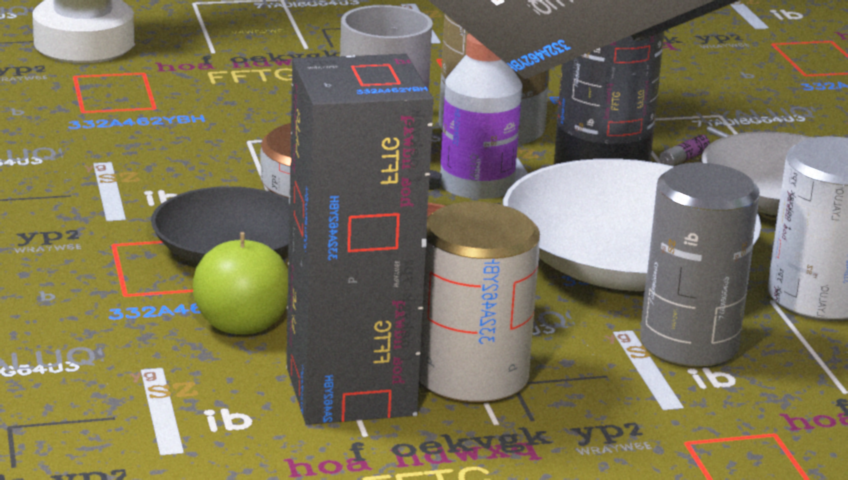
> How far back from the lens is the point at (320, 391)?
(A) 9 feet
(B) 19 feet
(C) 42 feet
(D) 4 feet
D
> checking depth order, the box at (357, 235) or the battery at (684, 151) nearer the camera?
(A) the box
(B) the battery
A
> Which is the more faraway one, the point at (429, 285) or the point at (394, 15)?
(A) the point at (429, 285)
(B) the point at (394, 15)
B
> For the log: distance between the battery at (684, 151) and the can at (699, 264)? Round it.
1 foot
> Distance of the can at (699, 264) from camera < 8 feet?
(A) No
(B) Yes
B
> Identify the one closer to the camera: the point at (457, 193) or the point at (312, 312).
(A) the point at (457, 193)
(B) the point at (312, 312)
B
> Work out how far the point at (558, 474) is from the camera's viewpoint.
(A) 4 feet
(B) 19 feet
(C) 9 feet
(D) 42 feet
A
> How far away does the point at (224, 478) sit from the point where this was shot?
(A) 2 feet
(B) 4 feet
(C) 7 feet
B
